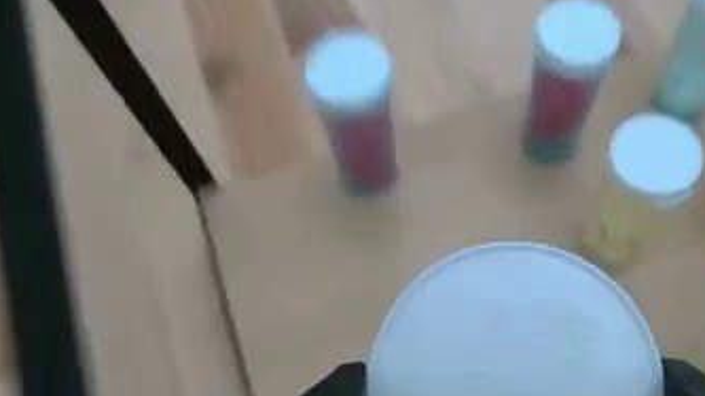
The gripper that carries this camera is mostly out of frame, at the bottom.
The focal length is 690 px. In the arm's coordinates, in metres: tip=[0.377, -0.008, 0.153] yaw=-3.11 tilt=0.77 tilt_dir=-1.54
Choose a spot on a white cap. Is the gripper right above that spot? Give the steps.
White cap: at (517, 380)
Where the gripper would land: (504, 393)
Error right in the image ≈ 0.001 m
Error up in the image ≈ 0.000 m
Image right, in the arm's axes = (cos(yaw), sin(yaw)) = (cos(-3.11), sin(-3.11)) = (-1.000, -0.032)
Image up, in the arm's axes = (-sin(yaw), cos(yaw)) = (0.032, -1.000)
Move = error right × image right + error up × image up = 0.001 × (-1.000, -0.032) + 0.000 × (0.032, -1.000) = (-0.001, 0.000) m
Target = tip + move = (0.377, -0.008) + (-0.001, 0.000) = (0.376, -0.008) m
Length of the move = √((-0.001)² + 0.000²) = 0.001 m
Lined up (within 0.02 m)? 0.001 < 0.02, so yes
